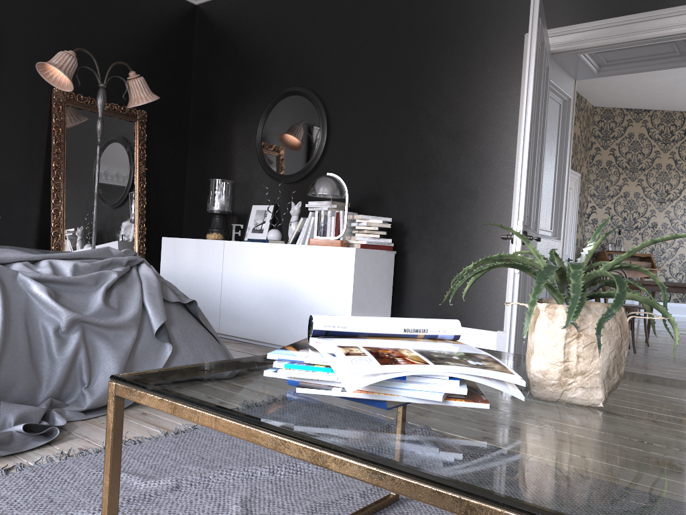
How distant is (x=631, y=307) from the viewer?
6195 millimetres

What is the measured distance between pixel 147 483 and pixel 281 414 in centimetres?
128

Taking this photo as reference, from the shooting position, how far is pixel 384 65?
5125 millimetres

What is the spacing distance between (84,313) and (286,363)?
7.37ft

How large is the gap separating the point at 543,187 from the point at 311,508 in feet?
11.2

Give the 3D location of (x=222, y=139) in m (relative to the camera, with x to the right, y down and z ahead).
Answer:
(-1.29, -1.40, 6.38)

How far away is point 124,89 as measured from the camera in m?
6.07

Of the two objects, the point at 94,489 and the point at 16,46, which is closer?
the point at 94,489

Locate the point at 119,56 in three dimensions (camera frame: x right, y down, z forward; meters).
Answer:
(-2.26, -2.15, 6.00)

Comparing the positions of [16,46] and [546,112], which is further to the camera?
[16,46]

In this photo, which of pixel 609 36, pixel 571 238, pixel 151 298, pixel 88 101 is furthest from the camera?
pixel 571 238

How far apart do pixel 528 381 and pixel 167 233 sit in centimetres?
591

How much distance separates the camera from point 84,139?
571 cm

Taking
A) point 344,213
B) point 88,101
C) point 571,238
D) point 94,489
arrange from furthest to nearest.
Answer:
point 571,238, point 88,101, point 344,213, point 94,489

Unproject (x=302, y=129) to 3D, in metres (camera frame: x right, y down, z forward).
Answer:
(-0.39, -1.33, 5.65)

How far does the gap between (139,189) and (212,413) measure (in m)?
5.61

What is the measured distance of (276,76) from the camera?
19.4 feet

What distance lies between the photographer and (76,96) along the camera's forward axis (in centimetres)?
563

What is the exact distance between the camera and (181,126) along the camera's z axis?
21.8ft

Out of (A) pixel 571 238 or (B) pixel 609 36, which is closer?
(B) pixel 609 36

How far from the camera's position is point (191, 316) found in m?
3.50

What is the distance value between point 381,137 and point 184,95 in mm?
2723

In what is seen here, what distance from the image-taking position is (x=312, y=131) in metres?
5.57
